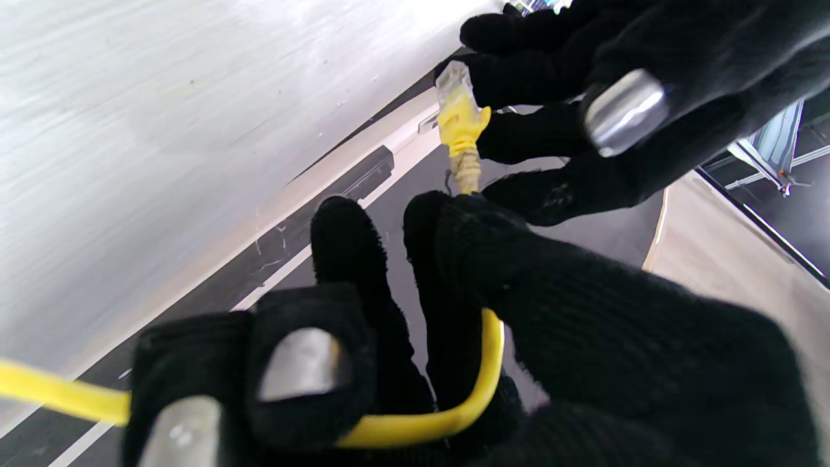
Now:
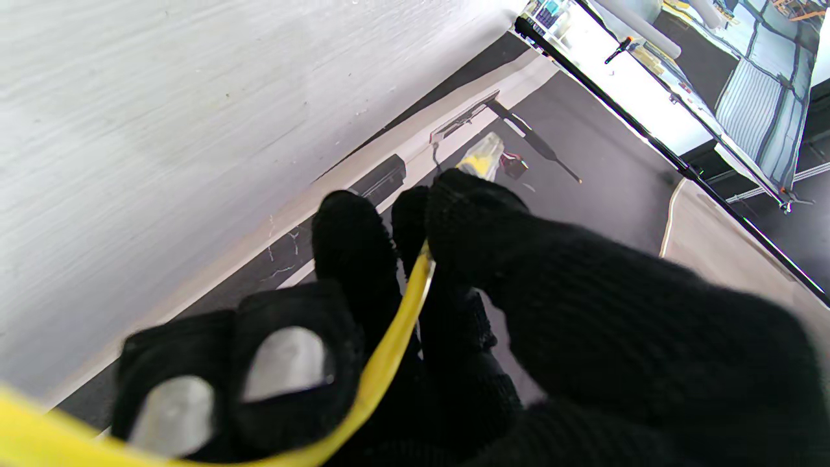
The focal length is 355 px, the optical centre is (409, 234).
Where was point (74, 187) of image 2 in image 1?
[38, 175]
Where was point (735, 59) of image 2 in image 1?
hidden
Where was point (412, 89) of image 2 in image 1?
[398, 79]
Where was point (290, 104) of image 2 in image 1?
[263, 92]
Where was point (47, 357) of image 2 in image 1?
[31, 350]
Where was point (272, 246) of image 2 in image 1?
[260, 240]
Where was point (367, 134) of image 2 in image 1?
[354, 126]
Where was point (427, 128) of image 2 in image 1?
[415, 119]
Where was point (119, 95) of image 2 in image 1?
[74, 81]
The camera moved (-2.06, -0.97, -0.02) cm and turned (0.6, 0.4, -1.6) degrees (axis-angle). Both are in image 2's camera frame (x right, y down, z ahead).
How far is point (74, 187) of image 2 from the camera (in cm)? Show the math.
Match in image 1: (38, 175)
Lens distortion: too large to triangulate
Estimated depth ≈ 17.3 cm
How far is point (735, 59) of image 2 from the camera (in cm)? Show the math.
Match in image 1: hidden, so can't triangulate
Estimated depth ≈ 151.6 cm
